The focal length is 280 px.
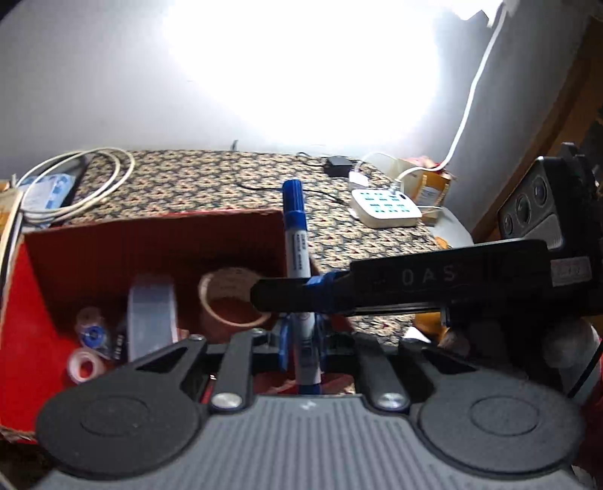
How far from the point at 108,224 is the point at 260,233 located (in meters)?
0.162

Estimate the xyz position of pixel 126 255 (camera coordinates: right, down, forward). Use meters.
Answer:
(-0.184, 0.005, 0.237)

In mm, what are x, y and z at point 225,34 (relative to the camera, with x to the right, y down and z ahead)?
(-171, -433, 420)

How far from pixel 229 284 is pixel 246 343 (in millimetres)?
244

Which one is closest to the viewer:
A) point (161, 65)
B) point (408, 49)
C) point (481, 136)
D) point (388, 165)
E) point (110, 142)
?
point (161, 65)

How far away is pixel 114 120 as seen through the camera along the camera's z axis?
0.440 meters

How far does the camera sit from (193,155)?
21.80 inches

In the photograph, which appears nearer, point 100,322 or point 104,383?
point 104,383

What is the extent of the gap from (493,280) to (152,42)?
624mm

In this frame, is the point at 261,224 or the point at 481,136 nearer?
the point at 261,224

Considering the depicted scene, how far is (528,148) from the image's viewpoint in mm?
1066

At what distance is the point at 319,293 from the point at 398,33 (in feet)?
2.390

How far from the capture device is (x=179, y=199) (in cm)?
44.4

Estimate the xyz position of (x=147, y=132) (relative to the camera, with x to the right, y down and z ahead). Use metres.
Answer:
(-0.357, -0.257, 0.497)

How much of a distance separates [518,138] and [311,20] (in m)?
1.118

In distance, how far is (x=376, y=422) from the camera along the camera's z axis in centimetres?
5.2

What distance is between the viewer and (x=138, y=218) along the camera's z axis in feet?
0.728

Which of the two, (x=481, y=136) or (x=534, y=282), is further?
(x=481, y=136)

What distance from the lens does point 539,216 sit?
4.71 inches

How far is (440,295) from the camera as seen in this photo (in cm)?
8.6

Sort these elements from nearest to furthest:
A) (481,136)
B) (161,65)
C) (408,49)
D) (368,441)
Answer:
(368,441) < (161,65) < (408,49) < (481,136)

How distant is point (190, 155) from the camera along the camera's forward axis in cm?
55.3
